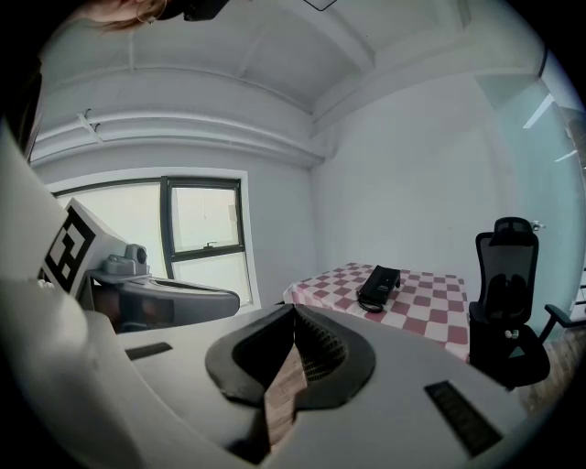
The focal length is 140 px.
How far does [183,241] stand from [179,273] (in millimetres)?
370

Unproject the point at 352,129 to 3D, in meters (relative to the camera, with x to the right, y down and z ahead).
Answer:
(0.744, -1.334, 1.428)

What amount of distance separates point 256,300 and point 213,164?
1661 mm

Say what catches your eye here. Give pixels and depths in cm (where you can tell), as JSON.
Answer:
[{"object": "office chair", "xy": [505, 294]}, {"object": "telephone", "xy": [380, 287], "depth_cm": 51.1}]

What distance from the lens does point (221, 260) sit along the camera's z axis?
5.260 ft

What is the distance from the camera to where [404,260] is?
118.3 centimetres

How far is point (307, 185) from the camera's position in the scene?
2062 mm

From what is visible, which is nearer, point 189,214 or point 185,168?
point 185,168

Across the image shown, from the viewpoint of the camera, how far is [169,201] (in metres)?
1.201

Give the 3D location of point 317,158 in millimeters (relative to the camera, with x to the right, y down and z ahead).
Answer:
(332, -1104, 1826)

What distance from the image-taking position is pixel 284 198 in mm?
1789

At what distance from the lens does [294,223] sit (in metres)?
1.889

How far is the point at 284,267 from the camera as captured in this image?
5.788 feet

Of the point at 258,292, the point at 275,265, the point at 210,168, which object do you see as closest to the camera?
the point at 210,168

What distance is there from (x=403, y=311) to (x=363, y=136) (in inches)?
70.05

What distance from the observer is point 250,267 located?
1.641m

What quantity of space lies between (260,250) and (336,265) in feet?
3.476

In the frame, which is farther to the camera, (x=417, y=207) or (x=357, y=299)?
(x=417, y=207)
